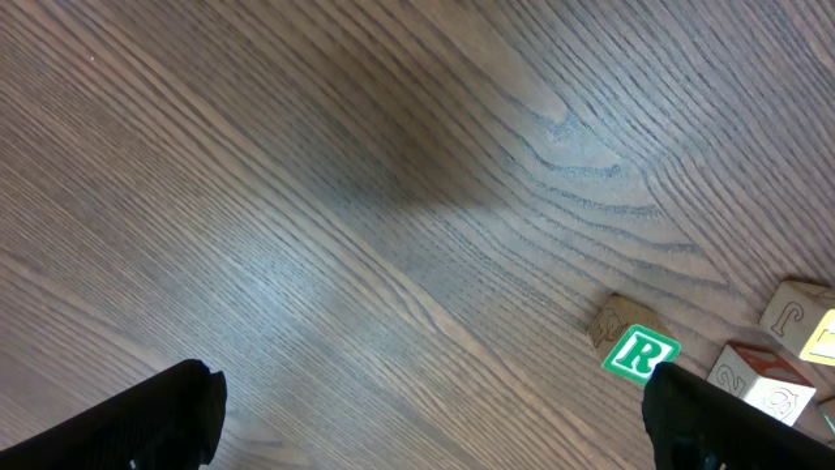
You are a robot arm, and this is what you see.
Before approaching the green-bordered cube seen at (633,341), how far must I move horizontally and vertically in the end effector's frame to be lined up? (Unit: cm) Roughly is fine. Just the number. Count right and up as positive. (11, -7)
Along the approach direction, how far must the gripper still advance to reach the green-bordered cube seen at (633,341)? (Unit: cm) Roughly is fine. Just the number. 10
